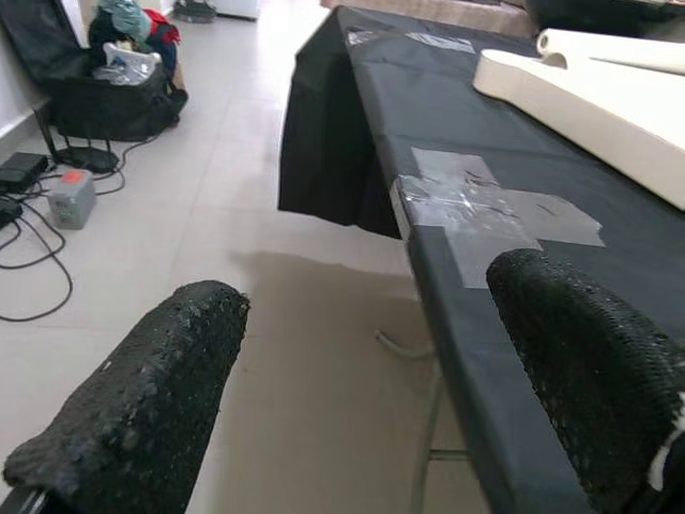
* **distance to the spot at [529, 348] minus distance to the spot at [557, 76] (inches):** -12.8
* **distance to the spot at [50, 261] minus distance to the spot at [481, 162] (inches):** 29.4
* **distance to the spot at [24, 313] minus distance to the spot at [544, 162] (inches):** 23.5
